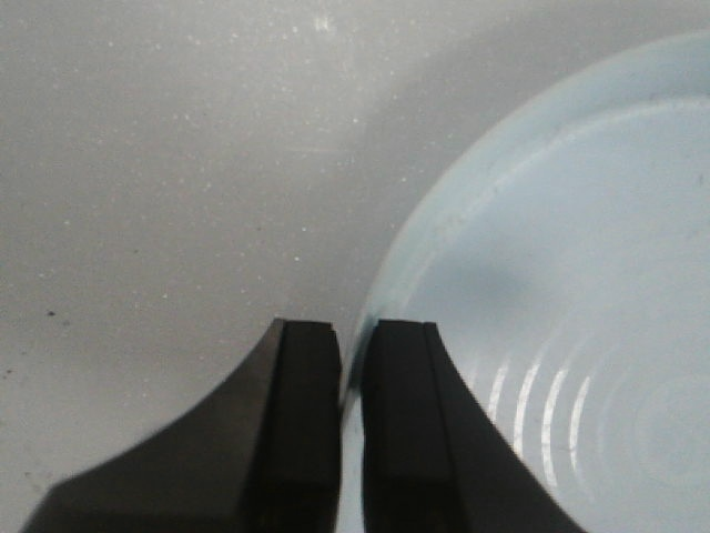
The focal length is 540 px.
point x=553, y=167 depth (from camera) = 0.125 m.
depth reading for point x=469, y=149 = 0.122 m.
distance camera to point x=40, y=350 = 0.120 m.
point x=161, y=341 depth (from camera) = 0.122 m.
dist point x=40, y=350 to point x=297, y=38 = 0.088 m.
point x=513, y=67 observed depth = 0.120 m.
